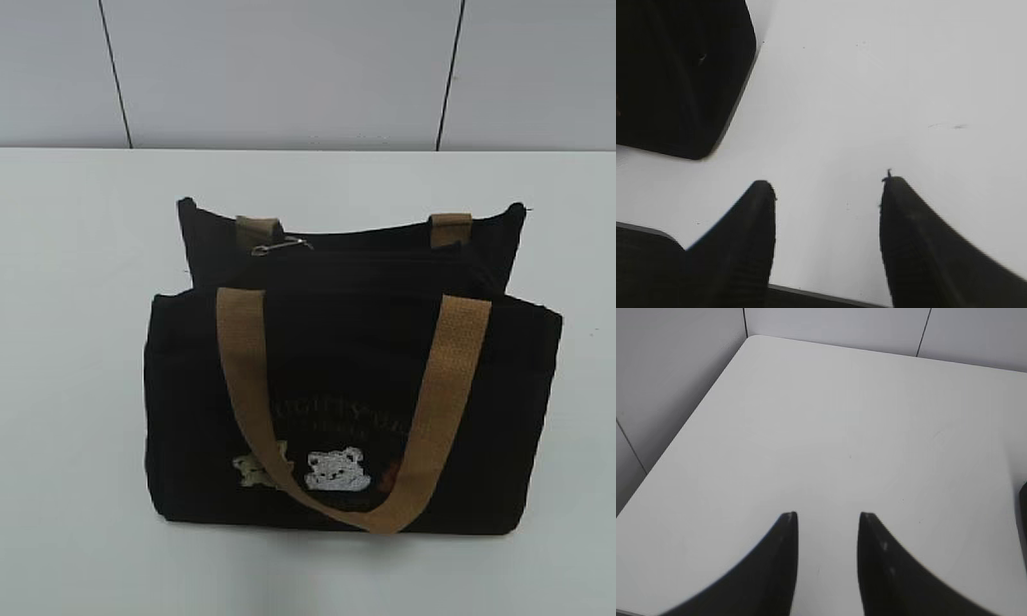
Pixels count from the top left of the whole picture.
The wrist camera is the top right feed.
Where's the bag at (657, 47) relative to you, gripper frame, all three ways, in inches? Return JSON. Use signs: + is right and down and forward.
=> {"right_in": -5.2, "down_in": -0.1, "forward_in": 8.4}
